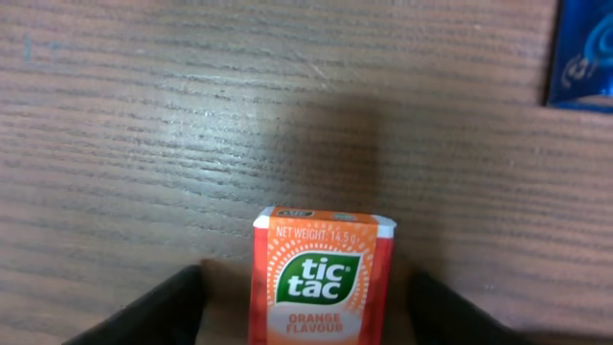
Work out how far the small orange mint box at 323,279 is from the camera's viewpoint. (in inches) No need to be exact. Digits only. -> 3
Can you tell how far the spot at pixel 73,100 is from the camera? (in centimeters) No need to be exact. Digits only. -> 9
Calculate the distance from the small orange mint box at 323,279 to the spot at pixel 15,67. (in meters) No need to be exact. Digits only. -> 0.11
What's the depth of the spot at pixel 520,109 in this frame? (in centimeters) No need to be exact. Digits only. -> 9
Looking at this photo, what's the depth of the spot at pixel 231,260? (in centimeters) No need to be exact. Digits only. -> 10
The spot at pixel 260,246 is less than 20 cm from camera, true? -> Yes.
